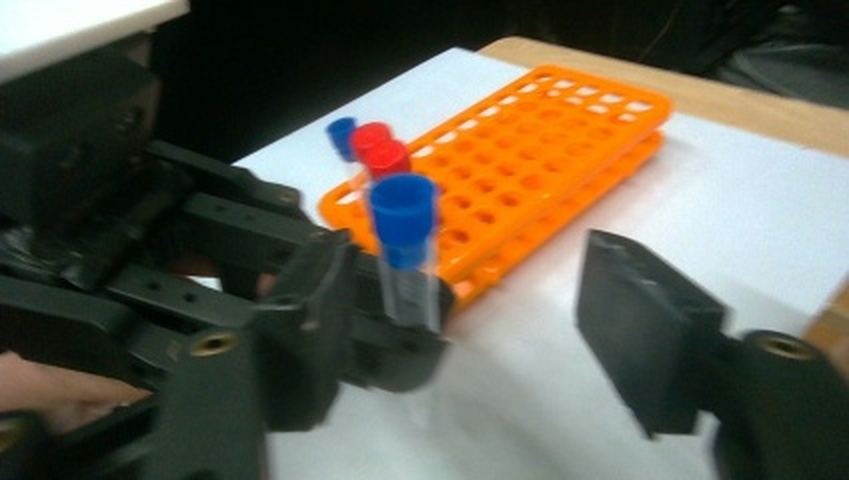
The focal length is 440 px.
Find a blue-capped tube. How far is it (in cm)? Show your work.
Position in the image: (401, 197)
Endpoints: (382, 253), (436, 252)
Size in the image = sqrt((436 - 382)^2 + (253 - 252)^2) = 54 px
True size: about 1.3 cm
Depth = focal length * true size / size in the image = 440 * 1.3 / 54 = 10.6 cm
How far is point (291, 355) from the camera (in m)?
0.074
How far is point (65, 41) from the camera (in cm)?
10.3
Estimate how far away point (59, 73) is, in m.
0.111
